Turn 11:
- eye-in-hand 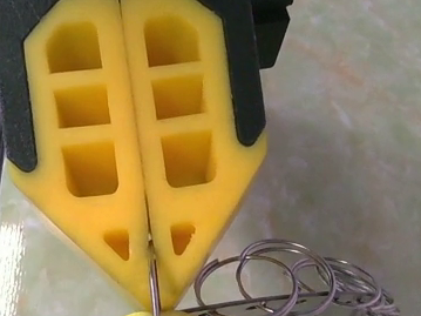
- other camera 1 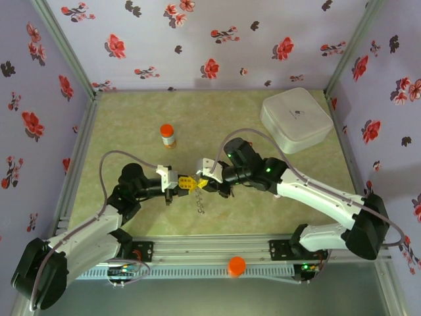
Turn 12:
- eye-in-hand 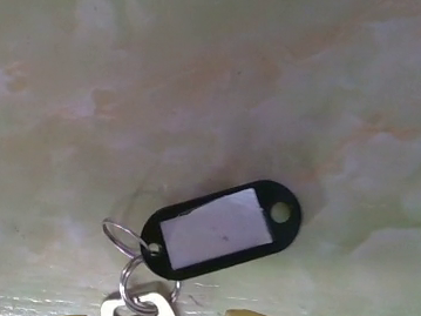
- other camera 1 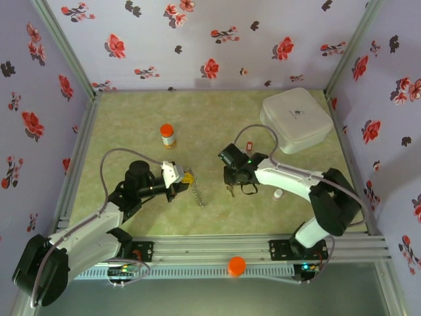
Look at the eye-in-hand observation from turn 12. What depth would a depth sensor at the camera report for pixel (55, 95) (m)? 0.139 m
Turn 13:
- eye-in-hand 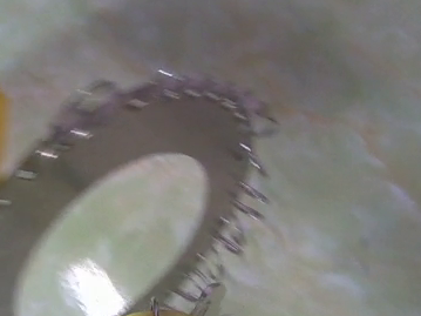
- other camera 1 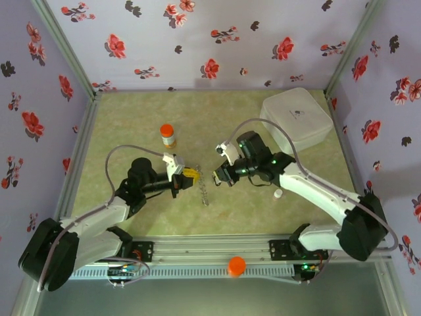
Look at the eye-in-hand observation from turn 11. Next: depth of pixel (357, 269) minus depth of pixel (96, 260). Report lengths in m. 0.238 m
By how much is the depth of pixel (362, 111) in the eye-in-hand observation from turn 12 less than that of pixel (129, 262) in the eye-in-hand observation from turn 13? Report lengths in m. 0.135 m
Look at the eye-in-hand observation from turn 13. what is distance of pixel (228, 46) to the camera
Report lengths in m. 0.303 m
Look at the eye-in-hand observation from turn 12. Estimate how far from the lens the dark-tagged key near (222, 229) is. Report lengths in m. 0.136 m
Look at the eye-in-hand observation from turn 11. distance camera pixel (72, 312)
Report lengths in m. 0.283 m
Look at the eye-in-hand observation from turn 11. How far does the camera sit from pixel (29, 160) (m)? 0.083 m
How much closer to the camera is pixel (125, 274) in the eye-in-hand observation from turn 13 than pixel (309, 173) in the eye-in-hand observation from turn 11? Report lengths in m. 0.083 m
